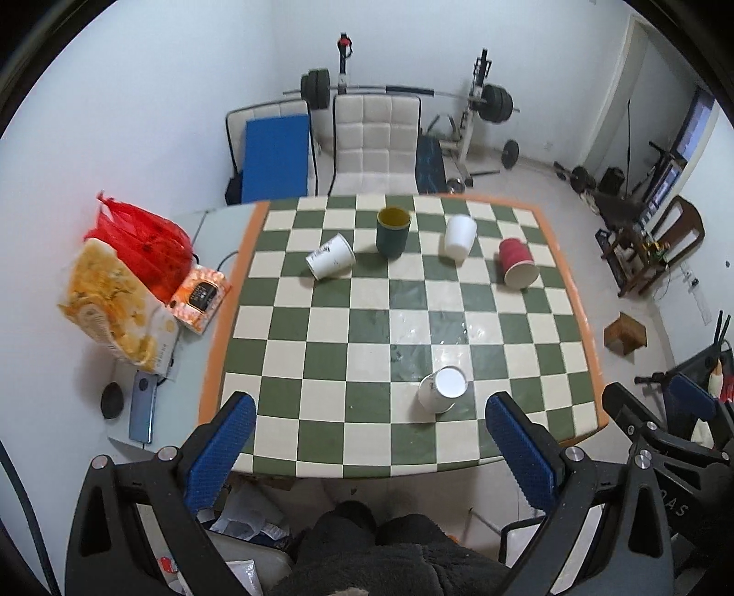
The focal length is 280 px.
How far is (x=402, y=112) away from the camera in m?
1.07

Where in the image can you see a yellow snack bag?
(114,302)

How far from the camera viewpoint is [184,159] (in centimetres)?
75.7

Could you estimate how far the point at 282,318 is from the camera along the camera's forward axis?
1.865 ft

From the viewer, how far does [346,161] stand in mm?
1270

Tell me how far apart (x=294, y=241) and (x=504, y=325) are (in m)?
0.54

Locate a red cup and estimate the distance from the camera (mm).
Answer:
(517, 262), 565 mm

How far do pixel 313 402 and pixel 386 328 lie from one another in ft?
0.67

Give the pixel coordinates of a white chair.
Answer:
(376, 142)

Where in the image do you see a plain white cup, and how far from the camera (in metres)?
(458, 237), 0.613 metres

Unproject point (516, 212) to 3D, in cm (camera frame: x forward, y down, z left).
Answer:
(77.3, -31.2, -47.4)

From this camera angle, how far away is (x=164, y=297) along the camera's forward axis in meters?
0.54

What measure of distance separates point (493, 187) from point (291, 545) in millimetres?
2716

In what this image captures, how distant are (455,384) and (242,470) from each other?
40.5 cm

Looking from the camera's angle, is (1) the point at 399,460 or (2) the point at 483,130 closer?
(1) the point at 399,460

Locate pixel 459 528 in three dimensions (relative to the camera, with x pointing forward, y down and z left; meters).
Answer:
(0.893, 0.948, -0.394)

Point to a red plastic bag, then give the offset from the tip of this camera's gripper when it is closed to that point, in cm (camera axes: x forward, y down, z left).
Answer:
(137,243), offset (32.0, -18.0, 50.8)

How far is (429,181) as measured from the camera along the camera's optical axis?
68.75 inches

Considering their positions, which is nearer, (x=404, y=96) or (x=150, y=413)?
(x=150, y=413)

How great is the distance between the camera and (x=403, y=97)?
1012 millimetres

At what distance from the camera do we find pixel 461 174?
2086 millimetres

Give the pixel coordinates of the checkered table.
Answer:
[574, 294]

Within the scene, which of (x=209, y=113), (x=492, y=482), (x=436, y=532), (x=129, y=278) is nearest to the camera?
(x=129, y=278)
